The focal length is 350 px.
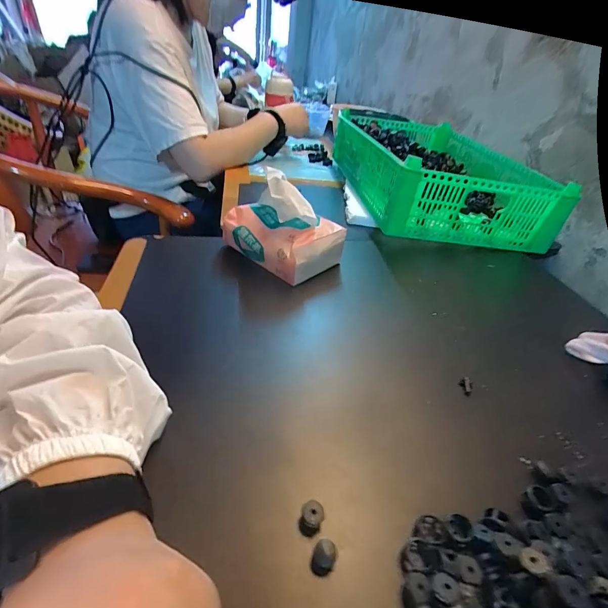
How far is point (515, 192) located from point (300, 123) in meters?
0.563

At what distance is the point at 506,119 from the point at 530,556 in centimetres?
85.7

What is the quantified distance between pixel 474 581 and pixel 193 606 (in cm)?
16.0

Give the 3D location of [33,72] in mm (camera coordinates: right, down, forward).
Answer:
(-1546, -1321, 1987)

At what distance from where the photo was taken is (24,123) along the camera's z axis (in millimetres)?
1436

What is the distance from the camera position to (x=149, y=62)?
26.84 inches

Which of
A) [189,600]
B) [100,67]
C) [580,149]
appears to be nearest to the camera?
[189,600]

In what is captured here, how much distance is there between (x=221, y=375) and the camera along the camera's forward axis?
1.795ft

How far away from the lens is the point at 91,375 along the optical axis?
0.691 feet

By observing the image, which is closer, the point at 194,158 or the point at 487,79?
the point at 194,158

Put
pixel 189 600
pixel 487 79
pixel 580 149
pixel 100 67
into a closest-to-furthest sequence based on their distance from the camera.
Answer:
pixel 189 600 → pixel 580 149 → pixel 100 67 → pixel 487 79

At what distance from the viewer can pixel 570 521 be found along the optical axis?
8.61 inches

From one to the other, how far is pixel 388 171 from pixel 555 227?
279mm

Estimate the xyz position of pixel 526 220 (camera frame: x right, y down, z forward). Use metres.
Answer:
(0.347, -0.131, 0.544)

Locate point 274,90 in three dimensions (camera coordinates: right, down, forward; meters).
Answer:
(-0.095, -0.684, 1.114)

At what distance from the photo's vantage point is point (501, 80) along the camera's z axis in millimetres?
769

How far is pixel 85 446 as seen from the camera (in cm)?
17.6

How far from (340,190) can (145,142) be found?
43.9cm

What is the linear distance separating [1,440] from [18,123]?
5.864ft

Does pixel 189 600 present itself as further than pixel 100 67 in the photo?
No

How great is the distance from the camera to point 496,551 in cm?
19.6

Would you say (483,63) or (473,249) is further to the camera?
(483,63)

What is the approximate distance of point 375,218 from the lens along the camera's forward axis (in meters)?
0.576
